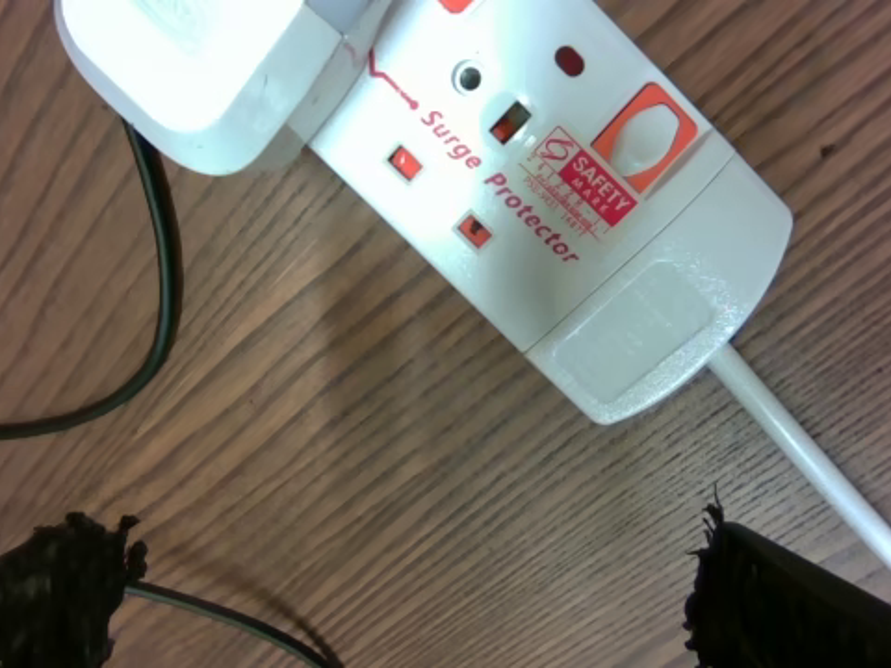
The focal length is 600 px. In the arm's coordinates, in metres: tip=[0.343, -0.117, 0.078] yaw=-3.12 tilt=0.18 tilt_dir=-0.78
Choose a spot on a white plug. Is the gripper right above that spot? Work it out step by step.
White plug: pixel (195, 75)
Where the gripper would land: (453, 364)
Offset right in the picture ~ -0.042 m
Offset up in the picture ~ 0.074 m
Picture right, in the arm's axes = (cos(yaw), sin(yaw)) = (cos(-3.12), sin(-3.12)) = (-1.000, -0.022)
Picture up, in the arm's axes = (-sin(yaw), cos(yaw)) = (0.022, -1.000)
Move = offset right * picture right + offset up * picture up = -0.042 * (-1.000, -0.022) + 0.074 * (0.022, -1.000) = (0.044, -0.073) m
Target = tip + move = (0.343, -0.117) + (0.044, -0.073) = (0.387, -0.190) m
Distance to move = sqrt(0.044**2 + (-0.073)**2) = 0.085 m
Lined up (within 0.02 m)? 0.085 >= 0.02, so no
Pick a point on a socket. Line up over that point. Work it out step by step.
Socket: pixel (568, 195)
Where the gripper would land: (453, 364)
Offset right in the picture ~ 0.026 m
Offset up in the picture ~ 0.051 m
Picture right, in the arm's axes = (cos(yaw), sin(yaw)) = (cos(-3.12), sin(-3.12)) = (-1.000, -0.022)
Picture up, in the arm's axes = (-sin(yaw), cos(yaw)) = (0.022, -1.000)
Move = offset right * picture right + offset up * picture up = 0.026 * (-1.000, -0.022) + 0.051 * (0.022, -1.000) = (-0.025, -0.052) m
Target = tip + move = (0.343, -0.117) + (-0.025, -0.052) = (0.318, -0.169) m
Distance to move = sqrt((-0.025)**2 + (-0.052)**2) = 0.058 m
Lined up before moving (within 0.02 m)? 0.058 >= 0.02, so no
